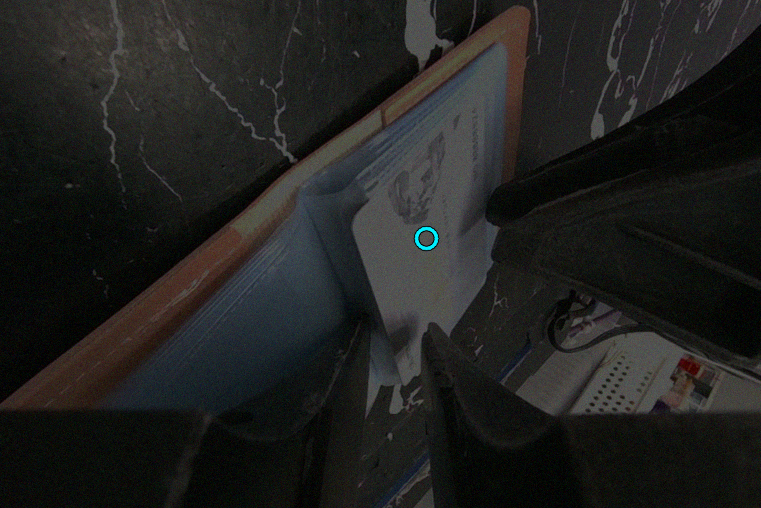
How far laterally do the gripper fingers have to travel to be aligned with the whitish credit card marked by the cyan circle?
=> Right: 0.4 inches.
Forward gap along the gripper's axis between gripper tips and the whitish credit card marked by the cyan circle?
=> 0.5 inches.
